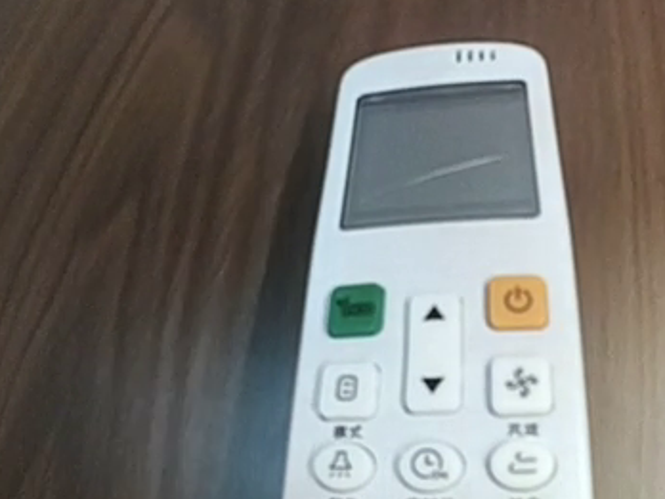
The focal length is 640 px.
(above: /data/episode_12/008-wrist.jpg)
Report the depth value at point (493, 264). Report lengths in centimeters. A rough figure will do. 10 centimeters
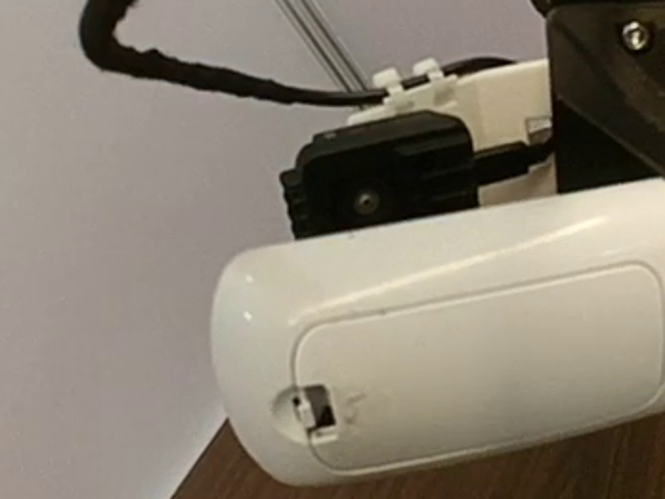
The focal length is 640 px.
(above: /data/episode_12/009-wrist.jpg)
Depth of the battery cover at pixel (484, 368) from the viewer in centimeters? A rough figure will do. 10 centimeters
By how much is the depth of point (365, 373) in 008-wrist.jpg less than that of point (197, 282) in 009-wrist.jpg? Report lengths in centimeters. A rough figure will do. 65 centimeters
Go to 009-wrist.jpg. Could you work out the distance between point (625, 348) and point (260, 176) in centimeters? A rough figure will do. 76 centimeters
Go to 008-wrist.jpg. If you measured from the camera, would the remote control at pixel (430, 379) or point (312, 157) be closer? the remote control at pixel (430, 379)
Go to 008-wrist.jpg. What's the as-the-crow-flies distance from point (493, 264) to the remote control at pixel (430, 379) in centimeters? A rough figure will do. 2 centimeters
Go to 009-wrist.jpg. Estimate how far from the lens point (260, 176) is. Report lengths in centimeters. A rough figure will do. 83 centimeters
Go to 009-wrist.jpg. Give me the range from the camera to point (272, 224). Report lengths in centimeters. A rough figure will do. 83 centimeters
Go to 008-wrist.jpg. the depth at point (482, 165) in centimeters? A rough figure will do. 11 centimeters
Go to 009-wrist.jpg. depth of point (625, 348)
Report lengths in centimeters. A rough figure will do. 10 centimeters
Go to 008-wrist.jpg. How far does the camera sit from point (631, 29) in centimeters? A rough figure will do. 17 centimeters
